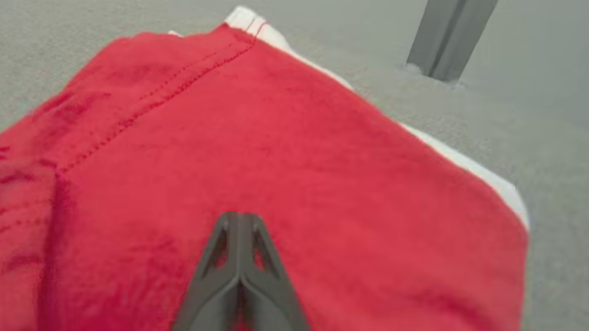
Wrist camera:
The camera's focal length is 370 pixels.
Looking through the camera, the surface at (x=587, y=195) is about 19.7 centimetres away.
Looking through the camera, the surface at (x=369, y=155) is about 12.7 centimetres away.
Out of the surface at (x=567, y=133) and the surface at (x=316, y=166), closest to the camera is the surface at (x=316, y=166).
A string stretched from the surface at (x=302, y=189) to the surface at (x=567, y=133) would measure 20.5 centimetres.
The camera is separated from the surface at (x=302, y=189) by 11.7 centimetres.
